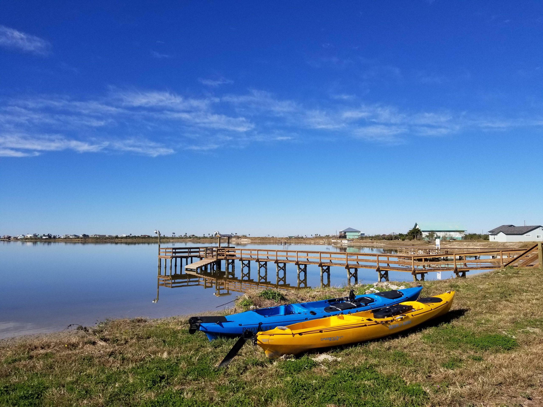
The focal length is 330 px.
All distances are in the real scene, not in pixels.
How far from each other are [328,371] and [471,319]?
5.45 m

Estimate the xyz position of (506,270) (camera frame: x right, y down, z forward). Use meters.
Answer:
(12.05, 3.43, 16.92)

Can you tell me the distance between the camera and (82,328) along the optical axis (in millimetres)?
9742

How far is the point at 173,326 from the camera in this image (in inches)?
388

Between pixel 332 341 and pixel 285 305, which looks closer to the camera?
pixel 332 341

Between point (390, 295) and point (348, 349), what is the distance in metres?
4.01

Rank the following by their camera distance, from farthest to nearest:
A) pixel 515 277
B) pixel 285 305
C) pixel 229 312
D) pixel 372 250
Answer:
pixel 372 250, pixel 515 277, pixel 229 312, pixel 285 305

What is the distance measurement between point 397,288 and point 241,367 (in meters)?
9.99

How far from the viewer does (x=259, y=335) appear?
22.6 ft

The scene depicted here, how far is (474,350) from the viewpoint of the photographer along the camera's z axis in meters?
6.88

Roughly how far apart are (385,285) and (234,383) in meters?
10.9

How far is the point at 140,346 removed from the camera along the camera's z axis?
7961 millimetres

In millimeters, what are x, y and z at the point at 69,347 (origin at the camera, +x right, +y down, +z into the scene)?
(-4900, 3487, 7984)

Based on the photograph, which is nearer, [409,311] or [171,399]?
[171,399]

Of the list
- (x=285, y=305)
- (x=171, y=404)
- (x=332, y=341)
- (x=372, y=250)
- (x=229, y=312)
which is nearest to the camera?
(x=171, y=404)

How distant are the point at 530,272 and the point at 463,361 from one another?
12.6 meters

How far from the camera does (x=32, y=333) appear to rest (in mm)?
12531

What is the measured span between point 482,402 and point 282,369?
327cm

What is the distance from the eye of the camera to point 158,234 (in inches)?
1351

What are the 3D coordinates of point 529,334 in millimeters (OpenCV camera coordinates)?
(5930, 3005, 7574)

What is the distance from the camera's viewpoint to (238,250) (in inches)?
1271

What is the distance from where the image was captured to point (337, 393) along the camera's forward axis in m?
5.23

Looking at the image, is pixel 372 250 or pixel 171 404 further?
pixel 372 250
